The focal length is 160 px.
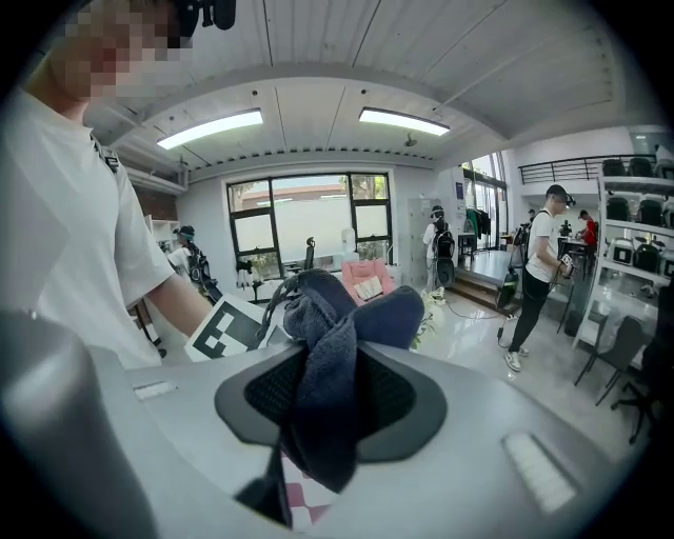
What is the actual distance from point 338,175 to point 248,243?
2432mm

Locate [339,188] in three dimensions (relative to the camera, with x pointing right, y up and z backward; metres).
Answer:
(0.155, 1.621, -3.246)

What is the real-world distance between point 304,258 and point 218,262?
1.83 meters

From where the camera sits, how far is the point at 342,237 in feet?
9.79

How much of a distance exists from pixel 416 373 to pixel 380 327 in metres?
0.04

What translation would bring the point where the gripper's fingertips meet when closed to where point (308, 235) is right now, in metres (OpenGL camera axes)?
(-0.509, 0.660, -3.199)

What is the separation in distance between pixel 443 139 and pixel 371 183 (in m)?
1.76

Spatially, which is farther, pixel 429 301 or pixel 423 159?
pixel 423 159

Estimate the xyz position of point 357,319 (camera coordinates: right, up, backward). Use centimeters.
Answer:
(1.7, -3.7, -10.1)

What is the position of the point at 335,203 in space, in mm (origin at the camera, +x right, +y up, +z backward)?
(63, 1295, -3290)

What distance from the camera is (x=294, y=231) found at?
3245 millimetres

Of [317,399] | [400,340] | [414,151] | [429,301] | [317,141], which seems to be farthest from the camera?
[414,151]

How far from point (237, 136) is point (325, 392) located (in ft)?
9.84

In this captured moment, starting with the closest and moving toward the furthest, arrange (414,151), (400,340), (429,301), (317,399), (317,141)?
1. (317,399)
2. (400,340)
3. (429,301)
4. (317,141)
5. (414,151)

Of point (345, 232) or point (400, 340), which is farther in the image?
point (345, 232)

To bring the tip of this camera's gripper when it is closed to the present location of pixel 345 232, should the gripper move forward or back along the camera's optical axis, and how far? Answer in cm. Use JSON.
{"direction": "forward", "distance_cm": 283.7}

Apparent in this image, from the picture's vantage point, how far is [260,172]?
2716mm

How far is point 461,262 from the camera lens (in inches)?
132.92

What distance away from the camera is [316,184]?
3.15 metres

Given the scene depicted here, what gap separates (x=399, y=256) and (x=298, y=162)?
2.88m

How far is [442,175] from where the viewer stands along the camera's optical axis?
321.0cm

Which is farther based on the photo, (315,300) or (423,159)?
(423,159)

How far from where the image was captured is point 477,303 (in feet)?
6.67

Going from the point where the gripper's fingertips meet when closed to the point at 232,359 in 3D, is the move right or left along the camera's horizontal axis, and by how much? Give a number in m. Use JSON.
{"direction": "left", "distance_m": 0.045}

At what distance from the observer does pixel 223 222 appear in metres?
2.78

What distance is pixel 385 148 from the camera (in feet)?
9.11

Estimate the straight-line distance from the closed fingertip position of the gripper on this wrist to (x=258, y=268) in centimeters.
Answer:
352.3
